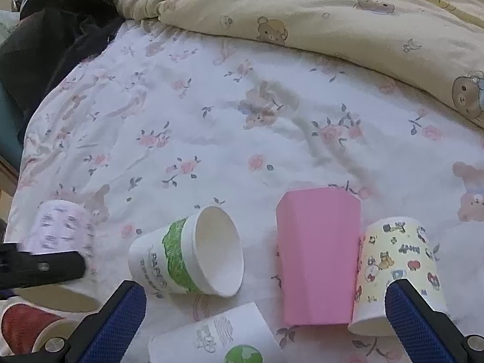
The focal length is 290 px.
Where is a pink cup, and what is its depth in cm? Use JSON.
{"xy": [317, 221], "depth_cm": 20.0}
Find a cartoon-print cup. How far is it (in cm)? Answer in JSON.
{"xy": [209, 360], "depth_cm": 16.1}
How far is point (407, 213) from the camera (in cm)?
23.2
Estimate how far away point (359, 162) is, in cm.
26.9
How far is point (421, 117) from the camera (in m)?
0.271
